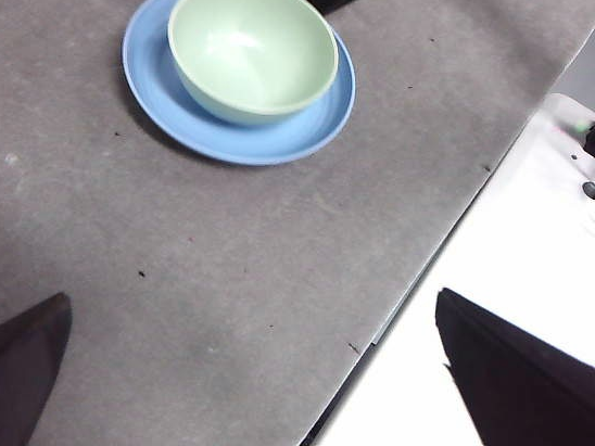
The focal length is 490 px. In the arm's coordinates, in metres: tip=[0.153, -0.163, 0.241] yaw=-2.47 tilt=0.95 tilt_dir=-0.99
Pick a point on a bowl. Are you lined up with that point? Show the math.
Bowl: at (253, 49)
Going straight down, the gripper lands at: (213, 431)
Error right in the picture ≈ 0.021 m
Error up in the picture ≈ 0.323 m
Picture right, in the arm's axes = (cos(yaw), sin(yaw)) = (cos(-2.47), sin(-2.47)) = (-0.783, -0.622)
Picture up, in the arm's axes = (-sin(yaw), cos(yaw)) = (0.622, -0.783)
Move = error right * picture right + error up * picture up = 0.021 * (-0.783, -0.622) + 0.323 * (0.622, -0.783) = (0.184, -0.266) m
Target = tip + move = (0.153, -0.163) + (0.184, -0.266) = (0.337, -0.429) m
Distance to move = sqrt(0.184^2 + (-0.266)^2) = 0.323 m
Lined up (within 0.02 m)? 0.323 >= 0.02, so no
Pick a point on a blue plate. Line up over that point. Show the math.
Blue plate: at (285, 141)
Going straight down, the gripper lands at: (213, 431)
Error right in the picture ≈ 0.050 m
Error up in the picture ≈ 0.220 m
Picture right, in the arm's axes = (cos(yaw), sin(yaw)) = (cos(-2.47), sin(-2.47)) = (-0.783, -0.622)
Picture up, in the arm's axes = (-sin(yaw), cos(yaw)) = (0.622, -0.783)
Move = error right * picture right + error up * picture up = 0.050 * (-0.783, -0.622) + 0.220 * (0.622, -0.783) = (0.098, -0.203) m
Target = tip + move = (0.153, -0.163) + (0.098, -0.203) = (0.251, -0.366) m
Distance to move = sqrt(0.098^2 + (-0.203)^2) = 0.225 m
Lined up to begin with (within 0.02 m)? 0.225 >= 0.02, so no
